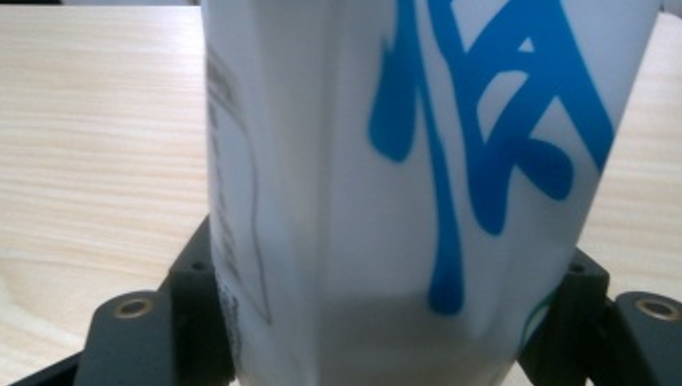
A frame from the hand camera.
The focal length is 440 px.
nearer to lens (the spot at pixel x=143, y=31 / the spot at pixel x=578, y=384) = spot at pixel x=578, y=384
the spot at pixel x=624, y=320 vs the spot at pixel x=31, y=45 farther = spot at pixel x=31, y=45
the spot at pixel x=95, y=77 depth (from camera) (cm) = 32.6
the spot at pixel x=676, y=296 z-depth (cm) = 15.6
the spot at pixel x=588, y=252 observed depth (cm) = 17.1
